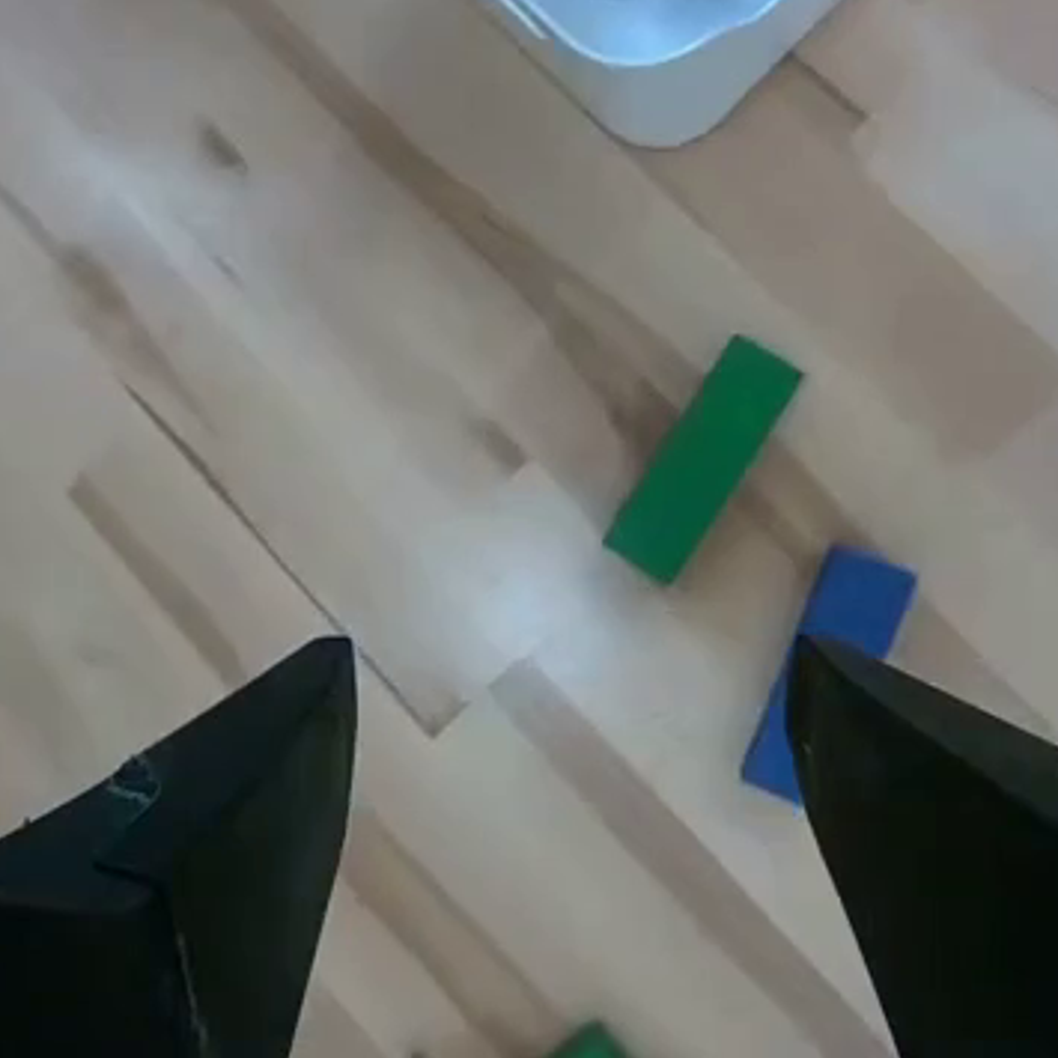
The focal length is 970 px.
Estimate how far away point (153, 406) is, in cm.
34.1
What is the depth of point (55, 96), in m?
0.349
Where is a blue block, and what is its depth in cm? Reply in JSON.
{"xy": [859, 597], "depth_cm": 27.7}
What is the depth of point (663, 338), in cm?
30.2
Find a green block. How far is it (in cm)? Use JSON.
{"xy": [675, 502], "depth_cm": 28.8}
